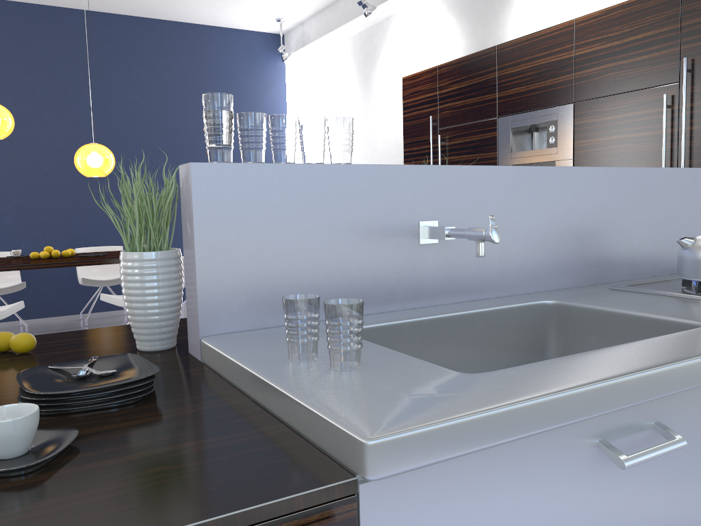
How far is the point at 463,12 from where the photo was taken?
551 cm

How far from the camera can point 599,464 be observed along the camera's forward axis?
3.30 ft

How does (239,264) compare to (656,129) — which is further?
(656,129)

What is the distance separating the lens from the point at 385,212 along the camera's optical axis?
160cm

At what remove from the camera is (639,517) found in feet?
3.51

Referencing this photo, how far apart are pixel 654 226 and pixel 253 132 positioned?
4.98 feet

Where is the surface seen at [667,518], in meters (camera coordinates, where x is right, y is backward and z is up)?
(0.58, -1.11, -0.47)

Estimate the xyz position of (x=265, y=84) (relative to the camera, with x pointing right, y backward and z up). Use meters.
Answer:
(-1.13, -8.09, 2.38)

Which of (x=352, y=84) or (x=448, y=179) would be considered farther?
(x=352, y=84)

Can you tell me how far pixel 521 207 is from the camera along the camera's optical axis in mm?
1840

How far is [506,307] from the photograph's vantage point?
1.69 metres

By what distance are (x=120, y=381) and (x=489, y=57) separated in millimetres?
4829

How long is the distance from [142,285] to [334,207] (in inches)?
19.6

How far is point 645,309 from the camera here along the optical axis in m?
1.56

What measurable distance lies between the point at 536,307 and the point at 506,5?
409 cm

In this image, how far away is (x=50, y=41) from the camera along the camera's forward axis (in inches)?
268

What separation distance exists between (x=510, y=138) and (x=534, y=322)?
3593 millimetres

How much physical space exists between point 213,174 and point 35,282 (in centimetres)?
644

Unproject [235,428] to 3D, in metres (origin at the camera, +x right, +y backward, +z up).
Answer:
(-0.18, -0.95, -0.26)

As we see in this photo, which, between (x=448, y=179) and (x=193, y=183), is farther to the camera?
(x=448, y=179)

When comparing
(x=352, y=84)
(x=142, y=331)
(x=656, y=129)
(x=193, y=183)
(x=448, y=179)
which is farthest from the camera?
(x=352, y=84)

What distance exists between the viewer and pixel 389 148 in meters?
6.72

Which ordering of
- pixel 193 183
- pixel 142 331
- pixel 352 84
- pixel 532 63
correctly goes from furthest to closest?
1. pixel 352 84
2. pixel 532 63
3. pixel 142 331
4. pixel 193 183
